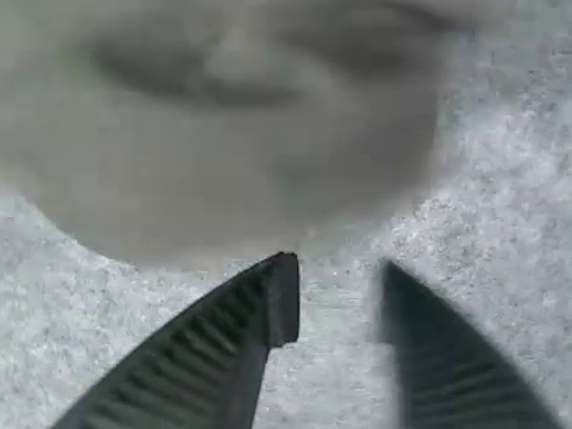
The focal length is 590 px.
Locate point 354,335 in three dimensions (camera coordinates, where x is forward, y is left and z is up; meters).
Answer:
(0.229, -0.026, -0.047)

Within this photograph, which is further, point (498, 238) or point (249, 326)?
point (498, 238)

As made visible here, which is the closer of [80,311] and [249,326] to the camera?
[249,326]

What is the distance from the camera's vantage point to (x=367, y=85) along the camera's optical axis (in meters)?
0.180

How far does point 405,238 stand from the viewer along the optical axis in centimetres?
20.6

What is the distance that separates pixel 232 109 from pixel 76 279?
91mm

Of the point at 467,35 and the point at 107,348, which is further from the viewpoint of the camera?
the point at 107,348

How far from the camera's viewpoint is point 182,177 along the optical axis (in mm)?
203

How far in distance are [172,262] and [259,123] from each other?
64mm

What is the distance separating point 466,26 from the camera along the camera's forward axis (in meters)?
0.168

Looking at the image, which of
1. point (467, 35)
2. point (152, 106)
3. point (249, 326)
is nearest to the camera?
point (249, 326)

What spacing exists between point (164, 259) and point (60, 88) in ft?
0.225

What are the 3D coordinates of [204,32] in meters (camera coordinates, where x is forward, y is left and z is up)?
(0.178, 0.024, 0.055)

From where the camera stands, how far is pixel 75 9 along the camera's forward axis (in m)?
0.179

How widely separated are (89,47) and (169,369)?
122 mm

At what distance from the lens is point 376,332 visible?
8.95 inches

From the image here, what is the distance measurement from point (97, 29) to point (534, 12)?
0.131 m

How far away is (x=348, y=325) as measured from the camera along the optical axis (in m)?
0.227

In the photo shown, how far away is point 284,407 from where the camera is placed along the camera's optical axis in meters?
0.251

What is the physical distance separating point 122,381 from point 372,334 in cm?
14.7

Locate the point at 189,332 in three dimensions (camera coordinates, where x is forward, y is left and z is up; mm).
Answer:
(108, 17, -21)

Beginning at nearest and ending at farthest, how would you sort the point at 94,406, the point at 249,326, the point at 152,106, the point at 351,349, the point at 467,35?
the point at 94,406, the point at 249,326, the point at 467,35, the point at 152,106, the point at 351,349

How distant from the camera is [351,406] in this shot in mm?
247
